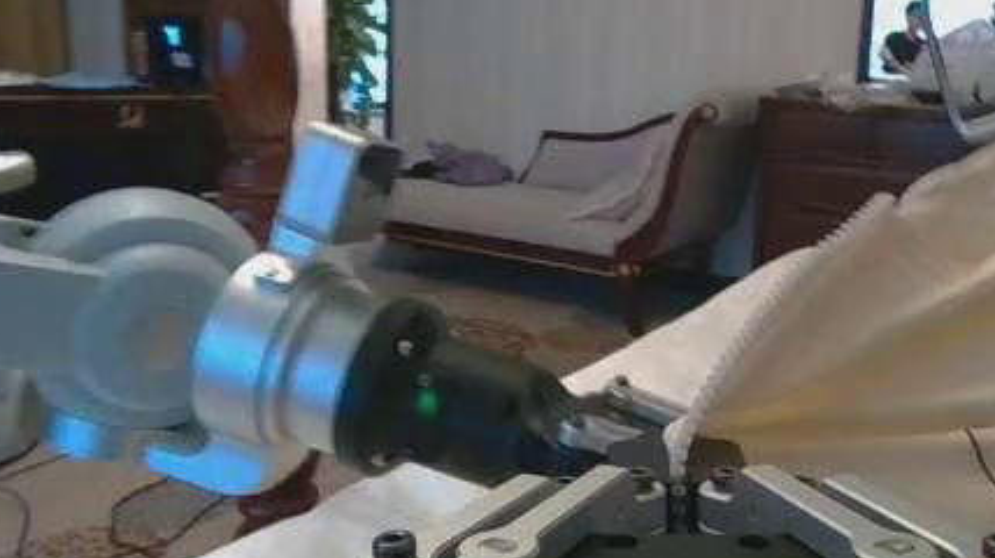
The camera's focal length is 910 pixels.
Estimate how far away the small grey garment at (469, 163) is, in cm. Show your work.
Real span ~ 31.6 cm
Edges: (435, 163), (505, 163)
Apparent span = 505 - 435 = 70 px
Depth = focal length * real span / apparent span = 910 * 31.6 / 70 = 410.8 cm
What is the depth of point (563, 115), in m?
4.208
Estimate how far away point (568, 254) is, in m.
3.394
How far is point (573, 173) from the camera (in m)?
4.091
